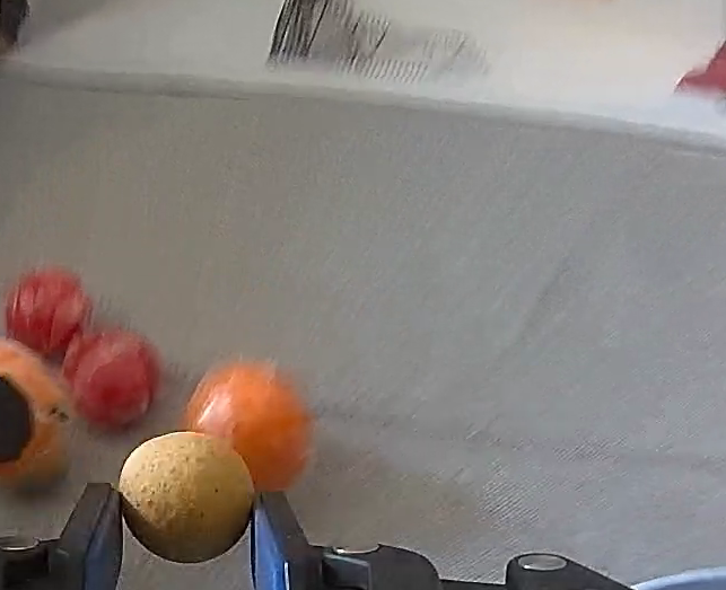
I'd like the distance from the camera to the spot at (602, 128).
42.2 cm
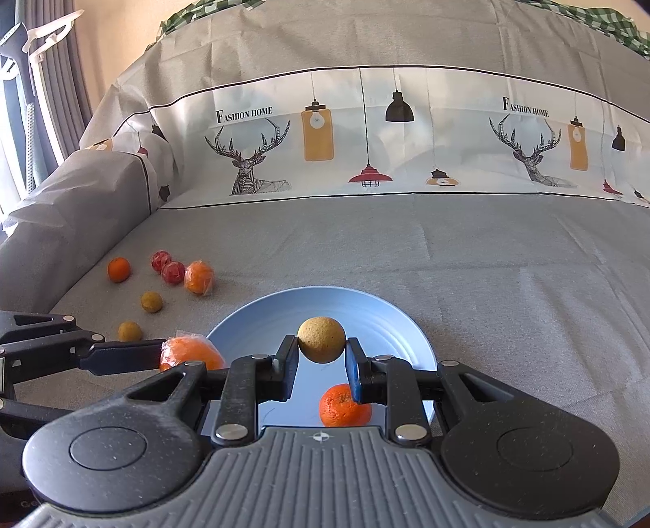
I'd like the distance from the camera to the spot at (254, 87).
55.4 cm
